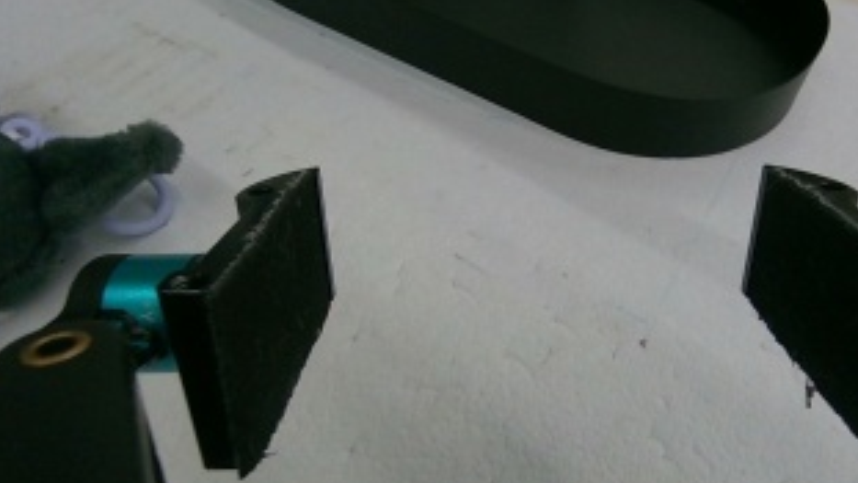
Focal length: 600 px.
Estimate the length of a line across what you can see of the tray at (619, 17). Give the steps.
Real span ≈ 21.1 cm
Edge pixels: (340, 31), (826, 31)
Span in pixels = 826 - 340 = 486 px
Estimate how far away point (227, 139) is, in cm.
22.5
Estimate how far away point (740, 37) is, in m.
0.28
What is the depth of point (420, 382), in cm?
16.8
